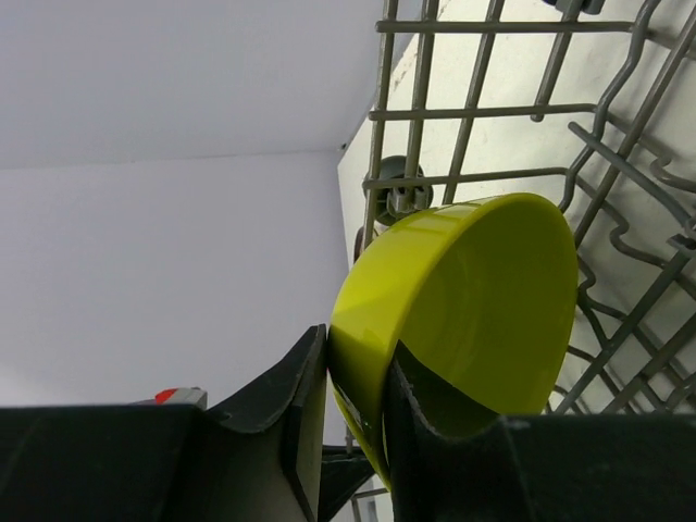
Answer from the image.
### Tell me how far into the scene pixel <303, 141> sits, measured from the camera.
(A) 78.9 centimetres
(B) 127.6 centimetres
A

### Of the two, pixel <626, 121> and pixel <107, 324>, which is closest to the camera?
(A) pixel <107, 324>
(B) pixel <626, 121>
B

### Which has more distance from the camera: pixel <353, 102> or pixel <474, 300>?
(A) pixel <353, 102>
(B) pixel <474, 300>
A

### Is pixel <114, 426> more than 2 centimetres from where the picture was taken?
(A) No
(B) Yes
B

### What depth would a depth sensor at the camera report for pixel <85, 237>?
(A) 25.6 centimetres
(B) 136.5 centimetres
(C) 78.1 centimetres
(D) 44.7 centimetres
C

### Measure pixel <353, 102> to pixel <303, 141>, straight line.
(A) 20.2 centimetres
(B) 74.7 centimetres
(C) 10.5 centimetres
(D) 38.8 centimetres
A

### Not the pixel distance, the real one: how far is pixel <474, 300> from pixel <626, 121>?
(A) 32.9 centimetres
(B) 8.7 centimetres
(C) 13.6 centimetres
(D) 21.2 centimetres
B

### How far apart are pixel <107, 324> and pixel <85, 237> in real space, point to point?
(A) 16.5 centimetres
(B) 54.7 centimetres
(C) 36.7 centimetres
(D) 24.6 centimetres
A

